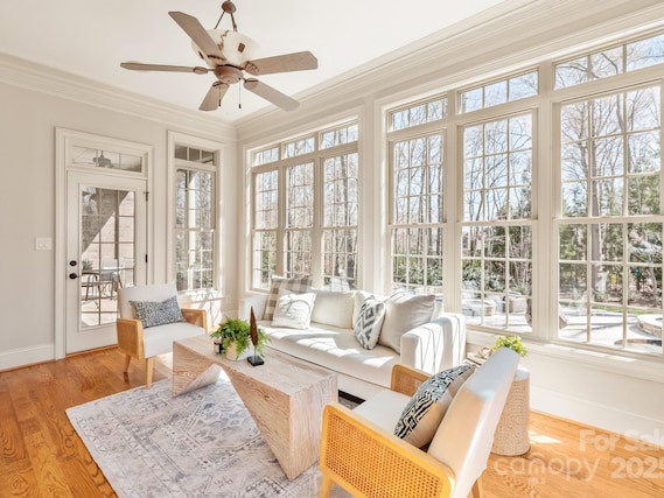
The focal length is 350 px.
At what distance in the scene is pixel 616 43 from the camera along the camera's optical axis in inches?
97.6

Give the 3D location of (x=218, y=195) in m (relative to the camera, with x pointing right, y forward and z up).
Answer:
(-1.69, 5.24, 0.80)

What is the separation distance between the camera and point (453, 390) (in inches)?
55.6

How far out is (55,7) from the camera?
8.61 ft

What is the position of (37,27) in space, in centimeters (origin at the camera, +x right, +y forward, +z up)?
(-243, 287, 184)

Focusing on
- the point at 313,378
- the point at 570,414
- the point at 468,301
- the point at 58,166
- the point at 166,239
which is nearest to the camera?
the point at 313,378

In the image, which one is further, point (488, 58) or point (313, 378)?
point (488, 58)

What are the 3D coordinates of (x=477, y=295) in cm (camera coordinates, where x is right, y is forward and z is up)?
(126, 308, -40)

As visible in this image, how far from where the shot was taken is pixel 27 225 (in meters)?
3.56

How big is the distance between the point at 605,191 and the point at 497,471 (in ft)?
6.63

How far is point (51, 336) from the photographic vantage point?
12.3ft

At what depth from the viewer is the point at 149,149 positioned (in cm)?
444

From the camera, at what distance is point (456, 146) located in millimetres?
3187

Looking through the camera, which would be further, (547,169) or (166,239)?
(166,239)

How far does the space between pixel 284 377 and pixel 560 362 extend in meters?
2.03

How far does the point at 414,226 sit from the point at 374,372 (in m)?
1.53

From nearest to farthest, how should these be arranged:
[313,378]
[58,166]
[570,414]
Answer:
[313,378] < [570,414] < [58,166]

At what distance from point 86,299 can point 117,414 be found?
6.64 feet

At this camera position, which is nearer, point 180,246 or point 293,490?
point 293,490

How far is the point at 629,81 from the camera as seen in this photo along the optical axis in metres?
2.40

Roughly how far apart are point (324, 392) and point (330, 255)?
234 centimetres

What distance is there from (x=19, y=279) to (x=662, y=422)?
547 cm

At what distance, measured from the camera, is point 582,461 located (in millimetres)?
2107
